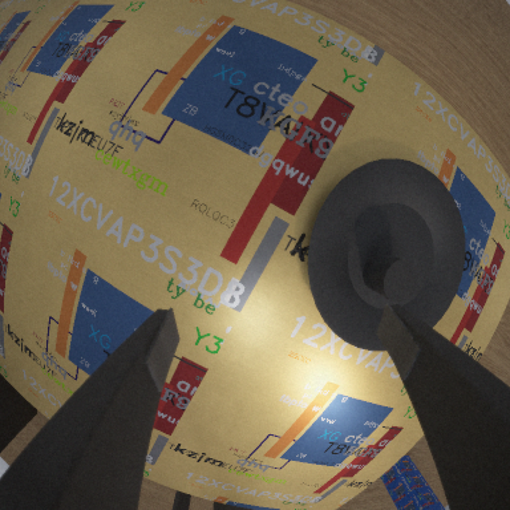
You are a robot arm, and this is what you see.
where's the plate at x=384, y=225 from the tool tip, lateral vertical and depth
Shift 9.6 centimetres right, 1.5 centimetres up and 10.1 centimetres forward.
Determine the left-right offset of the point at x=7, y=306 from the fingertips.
Best guess: 32.9 centimetres left.
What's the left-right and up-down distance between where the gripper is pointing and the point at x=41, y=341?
You'd go 26.5 centimetres left and 9.7 centimetres down.
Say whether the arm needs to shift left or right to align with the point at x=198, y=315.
It's left for the point at x=198, y=315.
